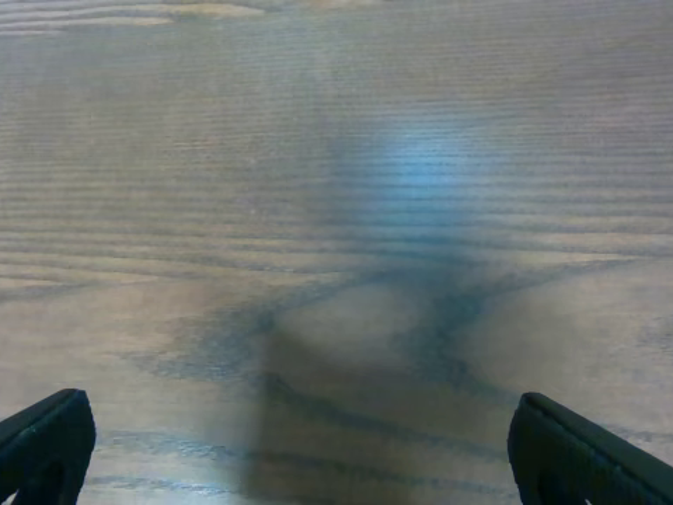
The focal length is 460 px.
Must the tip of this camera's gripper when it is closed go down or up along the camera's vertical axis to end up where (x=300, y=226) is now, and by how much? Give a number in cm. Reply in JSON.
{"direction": "up", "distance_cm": 4.7}

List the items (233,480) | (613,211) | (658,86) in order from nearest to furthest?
(233,480)
(613,211)
(658,86)

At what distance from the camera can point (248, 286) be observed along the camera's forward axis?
20.9 cm

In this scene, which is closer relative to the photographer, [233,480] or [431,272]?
[233,480]

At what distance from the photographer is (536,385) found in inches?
7.48

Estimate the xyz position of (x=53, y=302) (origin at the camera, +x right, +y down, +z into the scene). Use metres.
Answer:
(-0.137, 0.024, 0.208)

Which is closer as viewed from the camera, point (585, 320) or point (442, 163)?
point (585, 320)

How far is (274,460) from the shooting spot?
17.9 cm

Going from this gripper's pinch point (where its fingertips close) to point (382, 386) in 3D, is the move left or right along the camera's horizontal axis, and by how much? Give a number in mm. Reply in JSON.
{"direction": "right", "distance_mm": 28}

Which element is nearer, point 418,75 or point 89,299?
point 89,299

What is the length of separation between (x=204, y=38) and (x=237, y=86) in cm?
4.8

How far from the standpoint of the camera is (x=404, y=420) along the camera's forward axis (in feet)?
0.607

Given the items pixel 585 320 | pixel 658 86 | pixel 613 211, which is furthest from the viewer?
pixel 658 86

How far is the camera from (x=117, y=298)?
208 mm

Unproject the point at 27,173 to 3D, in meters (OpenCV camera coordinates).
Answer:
(-0.173, -0.044, 0.239)

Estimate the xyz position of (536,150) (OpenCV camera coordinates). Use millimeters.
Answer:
(99, -51, 235)

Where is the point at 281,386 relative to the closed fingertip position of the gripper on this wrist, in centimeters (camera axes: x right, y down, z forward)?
(-1.4, 2.3, 9.6)

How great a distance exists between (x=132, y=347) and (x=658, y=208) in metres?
0.249

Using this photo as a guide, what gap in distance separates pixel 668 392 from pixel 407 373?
0.330 feet

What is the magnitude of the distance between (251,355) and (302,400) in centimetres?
2.9

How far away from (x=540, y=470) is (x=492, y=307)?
0.120m

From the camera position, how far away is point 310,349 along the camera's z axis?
0.197 m

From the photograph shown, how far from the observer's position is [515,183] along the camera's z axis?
0.228 meters

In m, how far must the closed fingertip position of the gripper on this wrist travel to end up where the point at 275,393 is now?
0.100

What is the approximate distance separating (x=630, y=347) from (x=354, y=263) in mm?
118

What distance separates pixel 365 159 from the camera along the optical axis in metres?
0.236

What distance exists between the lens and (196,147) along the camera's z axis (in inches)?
9.53
